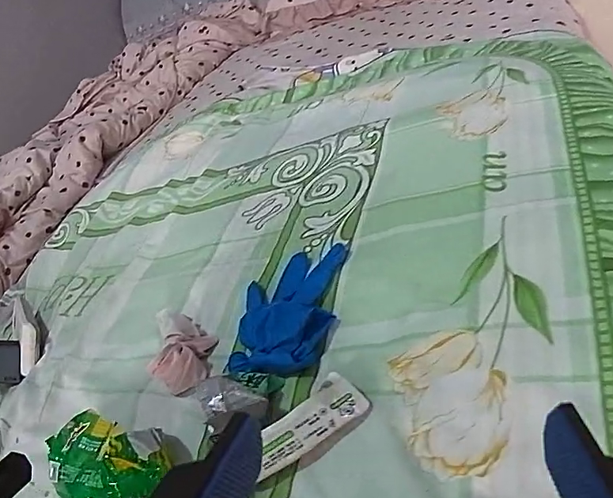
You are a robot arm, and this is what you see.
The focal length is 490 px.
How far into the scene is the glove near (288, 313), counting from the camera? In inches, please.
The camera is 16.0 inches from the glove near (288, 313).
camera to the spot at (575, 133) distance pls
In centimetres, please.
Looks like 41.5 centimetres.
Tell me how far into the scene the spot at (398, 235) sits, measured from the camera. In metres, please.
Roughly 0.436 metres.
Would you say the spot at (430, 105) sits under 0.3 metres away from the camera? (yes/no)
no
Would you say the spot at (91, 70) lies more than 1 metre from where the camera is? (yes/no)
yes
